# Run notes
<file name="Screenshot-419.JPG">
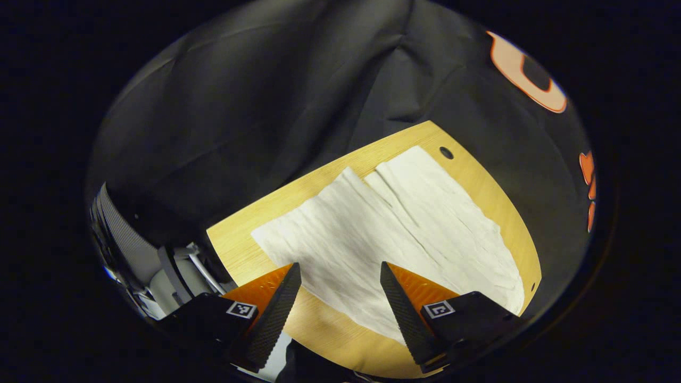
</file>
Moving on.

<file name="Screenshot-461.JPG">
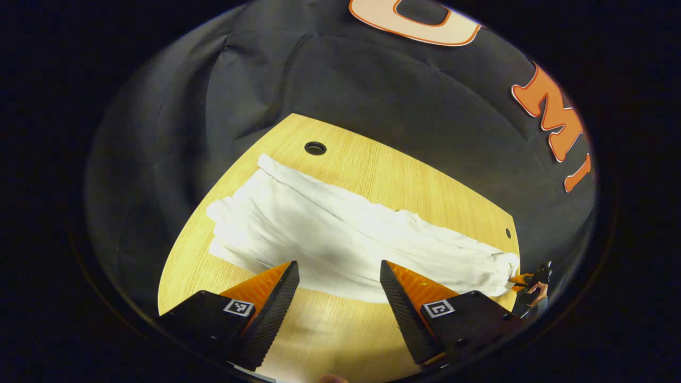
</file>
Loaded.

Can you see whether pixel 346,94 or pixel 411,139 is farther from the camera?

pixel 411,139

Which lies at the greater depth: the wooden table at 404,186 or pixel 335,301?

the wooden table at 404,186

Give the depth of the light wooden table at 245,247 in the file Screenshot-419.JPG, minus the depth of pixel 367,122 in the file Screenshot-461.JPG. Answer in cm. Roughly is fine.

-22 centimetres

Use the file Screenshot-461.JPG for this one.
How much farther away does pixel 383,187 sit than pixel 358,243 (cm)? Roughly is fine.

about 11 centimetres

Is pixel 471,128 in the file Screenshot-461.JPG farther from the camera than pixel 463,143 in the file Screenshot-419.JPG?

nope

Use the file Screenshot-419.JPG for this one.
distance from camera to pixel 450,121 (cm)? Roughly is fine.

about 48 centimetres

